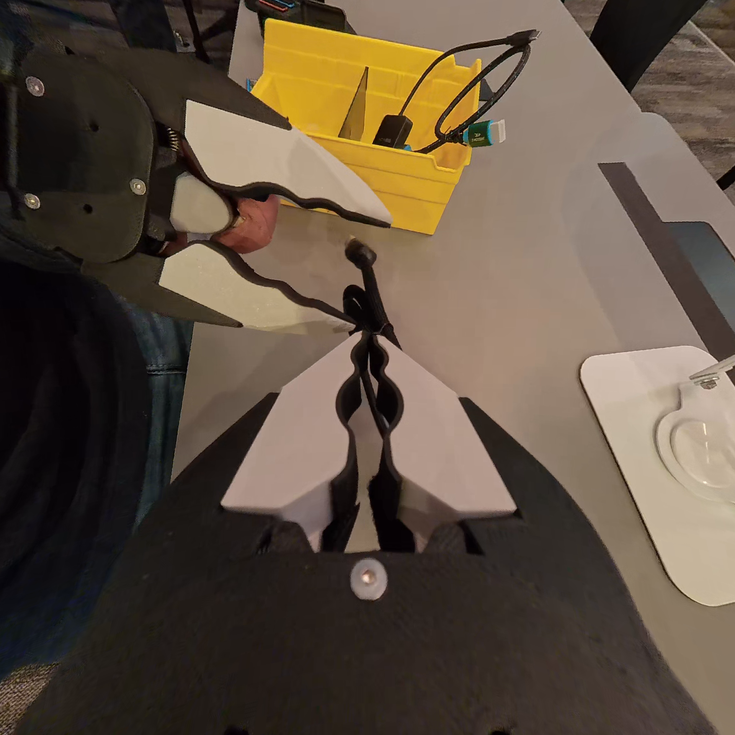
At what distance from the camera does the point at <111, 254> appear in cm? about 13.2 centimetres
How far back is the point at <487, 113> relative to the yellow bin at <381, 175>, as seen by the camera in cm? about 19.6 centimetres
Need to know the nearer one: the adapter at <391, 129> or the point at <29, 556>. the point at <29, 556>
what is distance of the point at <604, 348> to the camera
Measure in cm. about 34.8 centimetres
Compare the depth of the point at <120, 212> and the point at <487, 510>; which is closer to the camera? the point at <487, 510>
Can you measure the adapter at <391, 129> to the point at <298, 479> in cm? about 46.4 centimetres
